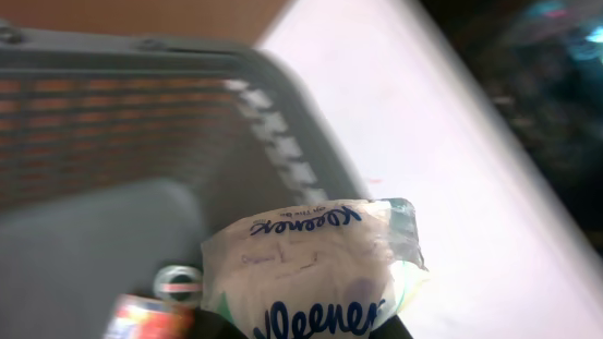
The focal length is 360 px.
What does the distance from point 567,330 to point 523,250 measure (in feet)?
0.425

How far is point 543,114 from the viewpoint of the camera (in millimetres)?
540

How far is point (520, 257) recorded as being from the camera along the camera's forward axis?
1.686 ft

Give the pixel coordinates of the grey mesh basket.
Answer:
(81,121)

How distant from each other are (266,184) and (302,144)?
0.077 metres

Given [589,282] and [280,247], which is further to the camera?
[589,282]

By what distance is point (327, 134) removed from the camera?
407 mm

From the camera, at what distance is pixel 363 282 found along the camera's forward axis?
0.234 feet

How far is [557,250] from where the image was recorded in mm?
484

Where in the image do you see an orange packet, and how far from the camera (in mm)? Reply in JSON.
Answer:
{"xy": [146, 319], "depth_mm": 378}

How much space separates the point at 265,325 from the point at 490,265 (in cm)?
57.3

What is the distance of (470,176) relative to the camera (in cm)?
53.0

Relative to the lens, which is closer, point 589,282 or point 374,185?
point 589,282

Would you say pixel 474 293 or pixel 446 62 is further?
pixel 474 293

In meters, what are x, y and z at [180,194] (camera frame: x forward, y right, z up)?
(0.522, -0.179, -0.037)

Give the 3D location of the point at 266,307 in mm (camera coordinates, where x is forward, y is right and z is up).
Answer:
(69, -7, -27)

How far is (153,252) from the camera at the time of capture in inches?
18.03

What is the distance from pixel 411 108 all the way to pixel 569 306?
0.363 m

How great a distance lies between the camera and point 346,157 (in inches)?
25.67

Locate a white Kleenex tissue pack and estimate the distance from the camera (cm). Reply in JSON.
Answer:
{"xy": [316, 268], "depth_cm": 7.2}
